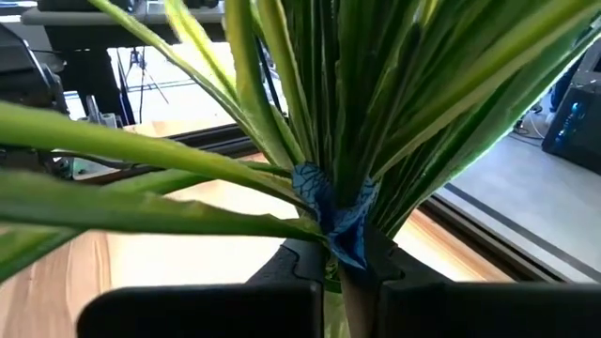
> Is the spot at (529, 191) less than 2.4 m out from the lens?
yes
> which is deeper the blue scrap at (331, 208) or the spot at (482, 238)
spot at (482, 238)
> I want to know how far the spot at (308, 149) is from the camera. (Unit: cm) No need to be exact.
10
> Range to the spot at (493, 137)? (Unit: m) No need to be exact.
0.10
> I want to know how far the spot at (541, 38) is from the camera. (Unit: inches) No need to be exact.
3
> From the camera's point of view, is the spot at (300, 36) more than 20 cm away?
no
